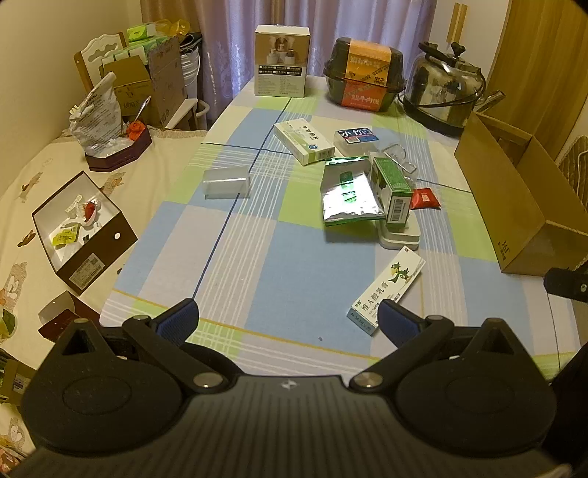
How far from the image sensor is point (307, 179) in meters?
0.467

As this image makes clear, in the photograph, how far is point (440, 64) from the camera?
51.0 cm

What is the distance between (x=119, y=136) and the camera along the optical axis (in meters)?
0.935

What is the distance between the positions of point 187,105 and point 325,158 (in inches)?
46.72

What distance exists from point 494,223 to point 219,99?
1820 mm

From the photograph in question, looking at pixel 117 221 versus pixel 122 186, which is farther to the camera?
pixel 122 186

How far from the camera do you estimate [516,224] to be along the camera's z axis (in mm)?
325

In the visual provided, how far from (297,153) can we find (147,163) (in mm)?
691

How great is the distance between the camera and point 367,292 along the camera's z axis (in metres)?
0.306

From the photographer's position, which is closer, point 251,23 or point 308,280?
point 308,280

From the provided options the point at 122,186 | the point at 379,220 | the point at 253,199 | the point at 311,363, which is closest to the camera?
the point at 311,363

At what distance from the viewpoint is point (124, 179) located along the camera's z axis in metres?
0.846

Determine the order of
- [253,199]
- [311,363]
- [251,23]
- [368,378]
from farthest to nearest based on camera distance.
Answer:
[251,23] > [253,199] > [311,363] > [368,378]

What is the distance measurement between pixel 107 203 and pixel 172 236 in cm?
50.3

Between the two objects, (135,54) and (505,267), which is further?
(135,54)

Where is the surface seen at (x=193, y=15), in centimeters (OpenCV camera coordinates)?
(-59.9, -137.5, 123.2)

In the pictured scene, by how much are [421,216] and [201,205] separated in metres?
0.362

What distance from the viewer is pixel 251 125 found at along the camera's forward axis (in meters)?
0.568

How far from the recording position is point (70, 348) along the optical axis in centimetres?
6.2

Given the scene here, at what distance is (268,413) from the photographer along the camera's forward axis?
49 millimetres

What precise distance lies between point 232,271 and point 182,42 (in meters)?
1.530

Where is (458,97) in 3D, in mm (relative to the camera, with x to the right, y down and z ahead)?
(427, -345, 530)

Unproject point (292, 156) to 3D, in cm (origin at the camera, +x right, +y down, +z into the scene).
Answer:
(0.7, -14.7, 50.4)
